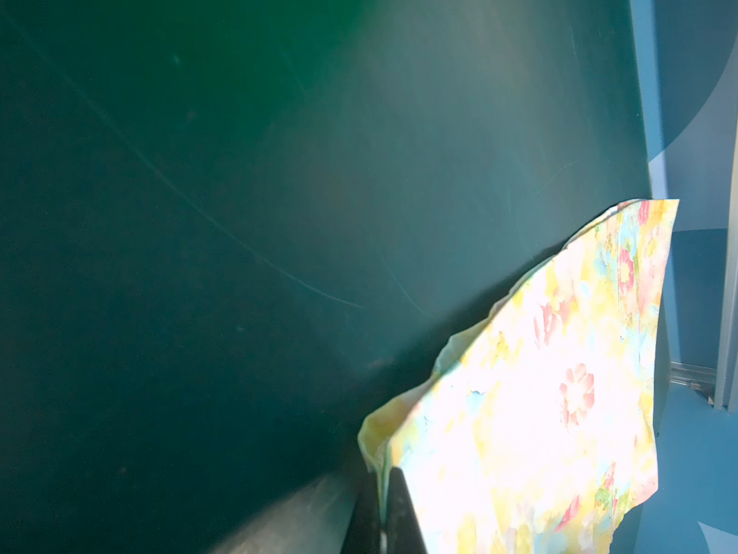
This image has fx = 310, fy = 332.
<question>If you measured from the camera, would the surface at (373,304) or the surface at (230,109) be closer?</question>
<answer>The surface at (230,109)</answer>
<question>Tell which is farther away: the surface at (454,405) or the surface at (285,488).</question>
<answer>The surface at (454,405)</answer>
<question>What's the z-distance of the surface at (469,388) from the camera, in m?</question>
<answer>0.126 metres</answer>
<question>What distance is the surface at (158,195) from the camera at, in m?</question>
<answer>0.066 metres</answer>
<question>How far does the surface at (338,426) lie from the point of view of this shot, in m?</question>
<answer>0.097 metres</answer>
